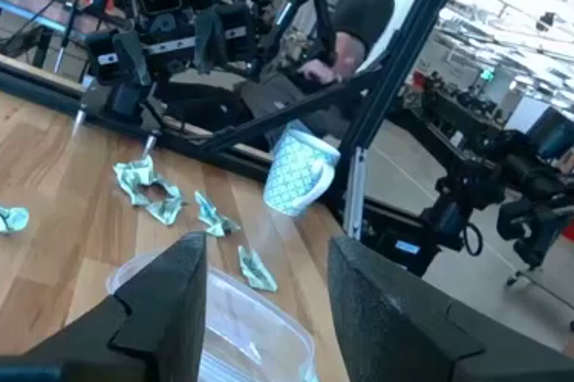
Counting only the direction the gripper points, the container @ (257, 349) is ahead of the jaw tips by 201 millimetres.
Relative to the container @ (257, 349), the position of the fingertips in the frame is higher.
